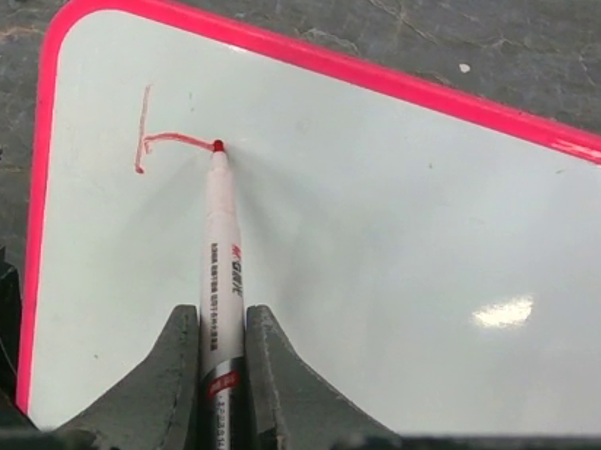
Work out how far the spot at column 225, row 306 is from the camera's viewpoint. [centimetres] Digits only.
12.9
What's the camera-distance offset of the spot at column 289, row 321 beyond the spot at column 207, row 246 (centimetres)? Digits only.
5.8
I'd like the distance from the camera to the spot at column 473, row 117. [centimetres] Digits only.
16.6
how far is the spot at column 517, row 342 from the spot at column 207, row 246 in real life
[centimetres] Digits only.
9.9
